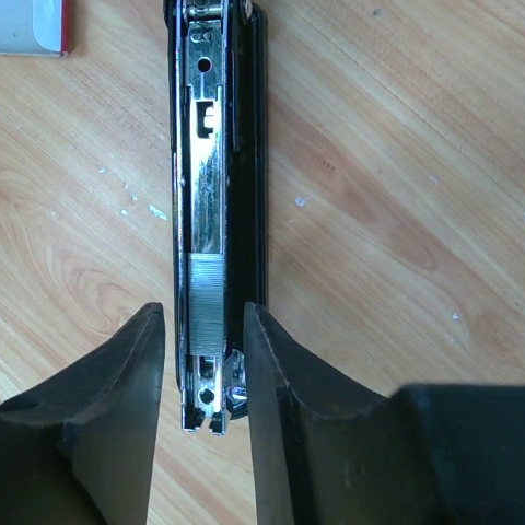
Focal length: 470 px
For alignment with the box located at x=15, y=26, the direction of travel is left.
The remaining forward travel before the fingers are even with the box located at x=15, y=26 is 0.10 meters.
